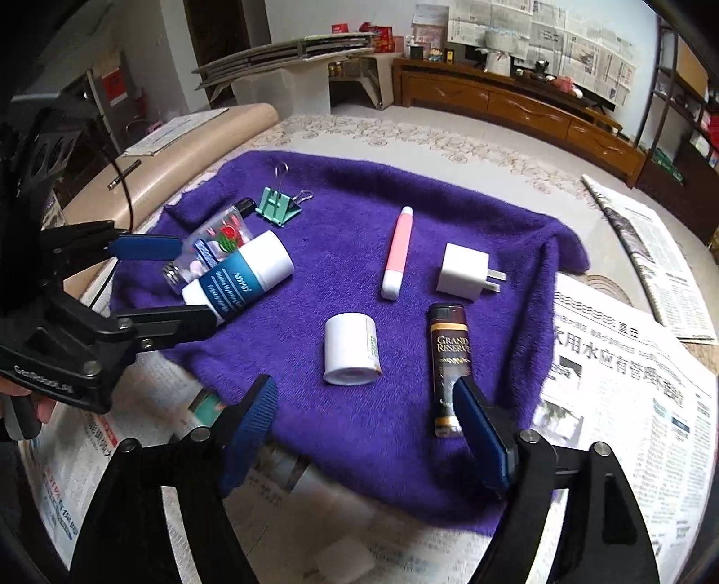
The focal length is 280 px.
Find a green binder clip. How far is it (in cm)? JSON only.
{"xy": [278, 207], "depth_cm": 22.5}
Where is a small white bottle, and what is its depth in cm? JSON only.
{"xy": [260, 264], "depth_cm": 16.4}
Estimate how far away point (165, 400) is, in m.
0.15
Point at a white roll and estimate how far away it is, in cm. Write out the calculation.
Pixel: (350, 333)
Opposite edges: (352, 312), (352, 385)
Size in the image = 385 − 312 = 73 px
Real size ≈ 3.9 cm
Depth = focal length × real size ÷ size in the image = 280 × 3.9 ÷ 73 = 15.0 cm
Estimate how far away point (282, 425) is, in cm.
10.9
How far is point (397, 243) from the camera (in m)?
0.18
